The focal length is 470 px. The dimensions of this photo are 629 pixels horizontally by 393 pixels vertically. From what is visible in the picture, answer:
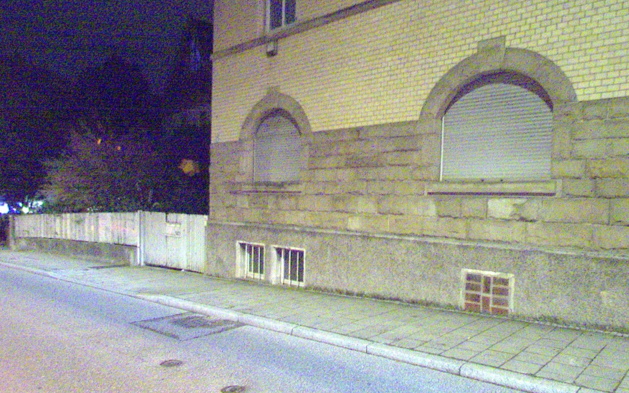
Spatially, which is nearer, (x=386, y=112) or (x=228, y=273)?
(x=386, y=112)

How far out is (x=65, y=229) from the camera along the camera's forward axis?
17.9 m

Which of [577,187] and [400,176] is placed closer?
[577,187]

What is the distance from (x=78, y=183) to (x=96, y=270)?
16.5 feet

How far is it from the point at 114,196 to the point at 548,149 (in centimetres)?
1613

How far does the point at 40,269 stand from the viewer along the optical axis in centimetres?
1344

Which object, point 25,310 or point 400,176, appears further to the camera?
point 25,310

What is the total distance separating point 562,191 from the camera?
5618mm

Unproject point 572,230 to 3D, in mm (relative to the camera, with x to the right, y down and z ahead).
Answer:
(3154, 396, 5479)

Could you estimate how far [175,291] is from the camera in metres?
9.16

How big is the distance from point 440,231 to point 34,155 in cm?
2855

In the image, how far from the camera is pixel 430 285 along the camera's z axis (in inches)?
268

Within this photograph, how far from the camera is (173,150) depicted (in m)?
23.5

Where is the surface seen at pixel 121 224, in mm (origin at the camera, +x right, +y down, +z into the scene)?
(-5761, 827, 14340)

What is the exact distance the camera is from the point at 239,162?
10.4 metres

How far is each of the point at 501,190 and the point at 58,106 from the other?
3072 centimetres

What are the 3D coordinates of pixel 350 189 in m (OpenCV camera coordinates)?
(0.64, -0.11, 8.05)

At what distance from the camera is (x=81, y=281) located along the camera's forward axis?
11068 millimetres

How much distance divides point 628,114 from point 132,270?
1170 cm

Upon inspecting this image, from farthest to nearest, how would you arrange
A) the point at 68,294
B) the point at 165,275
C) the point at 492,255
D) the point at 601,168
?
the point at 165,275
the point at 68,294
the point at 492,255
the point at 601,168

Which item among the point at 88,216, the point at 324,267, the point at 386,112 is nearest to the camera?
the point at 386,112

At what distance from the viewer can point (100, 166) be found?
1731 cm

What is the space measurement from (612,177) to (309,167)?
5062 mm
